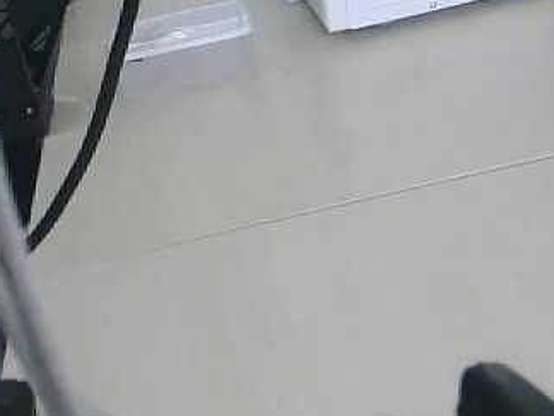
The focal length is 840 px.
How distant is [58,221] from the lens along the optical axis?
80.8cm

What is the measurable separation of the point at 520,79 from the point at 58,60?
65.1cm

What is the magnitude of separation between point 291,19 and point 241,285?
1.922ft

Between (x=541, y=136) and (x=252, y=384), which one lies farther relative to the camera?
(x=541, y=136)

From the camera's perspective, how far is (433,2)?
1.07 meters

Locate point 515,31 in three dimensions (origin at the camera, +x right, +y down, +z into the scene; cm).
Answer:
(27.7, -20.5, 99.9)

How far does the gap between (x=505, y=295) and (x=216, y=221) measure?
0.27 m

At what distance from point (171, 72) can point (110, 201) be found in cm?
25.4

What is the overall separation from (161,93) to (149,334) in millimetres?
453

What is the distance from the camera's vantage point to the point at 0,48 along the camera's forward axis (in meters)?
1.00

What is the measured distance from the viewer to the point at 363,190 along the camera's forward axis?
30.04 inches

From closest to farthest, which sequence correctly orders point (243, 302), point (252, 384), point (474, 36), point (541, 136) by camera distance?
point (252, 384) → point (243, 302) → point (541, 136) → point (474, 36)

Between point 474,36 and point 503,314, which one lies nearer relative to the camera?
point 503,314

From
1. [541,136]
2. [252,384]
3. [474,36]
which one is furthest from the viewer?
[474,36]

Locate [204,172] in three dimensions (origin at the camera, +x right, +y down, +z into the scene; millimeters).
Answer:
(-73, -36, 844)

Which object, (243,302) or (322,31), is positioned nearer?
(243,302)

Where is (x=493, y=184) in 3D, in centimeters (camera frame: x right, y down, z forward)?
(18.5, -2.1, 73.6)

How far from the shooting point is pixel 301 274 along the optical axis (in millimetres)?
675

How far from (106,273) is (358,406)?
0.901ft

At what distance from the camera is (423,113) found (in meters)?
0.87

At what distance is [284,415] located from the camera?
1.813 feet

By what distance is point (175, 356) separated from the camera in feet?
2.02

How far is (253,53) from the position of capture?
1.05 meters
